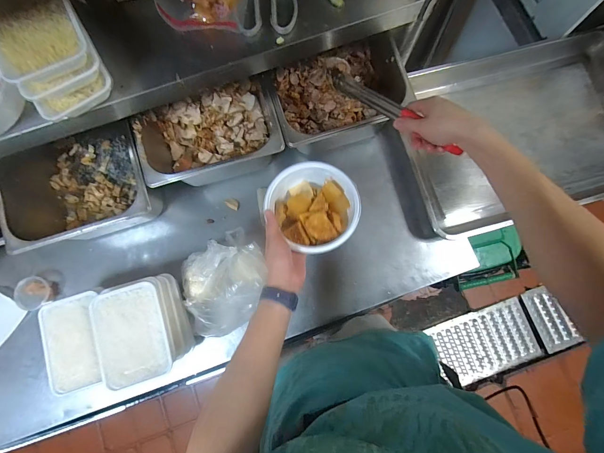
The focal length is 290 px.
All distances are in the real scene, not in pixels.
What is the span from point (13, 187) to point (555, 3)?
4.231ft

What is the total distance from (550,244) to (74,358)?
0.777 m

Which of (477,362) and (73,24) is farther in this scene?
(477,362)

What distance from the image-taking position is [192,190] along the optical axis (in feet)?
2.243

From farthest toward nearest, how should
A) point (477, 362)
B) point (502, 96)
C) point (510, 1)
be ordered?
point (477, 362), point (510, 1), point (502, 96)

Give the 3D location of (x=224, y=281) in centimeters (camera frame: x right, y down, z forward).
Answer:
(-14.8, 10.6, 56.5)

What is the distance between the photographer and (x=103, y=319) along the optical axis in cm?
51.4

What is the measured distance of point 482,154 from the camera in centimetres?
38.0

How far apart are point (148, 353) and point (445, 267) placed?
0.623m

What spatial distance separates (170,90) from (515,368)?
5.890ft

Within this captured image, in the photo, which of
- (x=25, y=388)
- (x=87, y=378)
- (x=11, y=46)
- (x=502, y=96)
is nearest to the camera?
(x=11, y=46)

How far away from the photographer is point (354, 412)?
0.328m

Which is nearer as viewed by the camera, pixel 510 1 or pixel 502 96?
pixel 502 96

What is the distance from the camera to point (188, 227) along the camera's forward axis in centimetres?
69.2

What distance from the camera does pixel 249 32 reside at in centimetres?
47.4

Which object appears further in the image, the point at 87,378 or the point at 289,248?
the point at 87,378

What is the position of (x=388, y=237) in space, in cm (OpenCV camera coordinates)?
(19.7, 2.4, 66.6)

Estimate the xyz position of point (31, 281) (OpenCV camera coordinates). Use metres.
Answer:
(-0.596, 0.122, 0.645)

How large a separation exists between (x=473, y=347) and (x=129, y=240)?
153.3 centimetres

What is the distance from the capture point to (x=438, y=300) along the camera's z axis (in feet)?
4.643

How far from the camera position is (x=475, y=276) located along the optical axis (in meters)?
0.994

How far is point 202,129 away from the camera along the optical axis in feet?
2.157

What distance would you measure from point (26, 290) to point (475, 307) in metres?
1.662
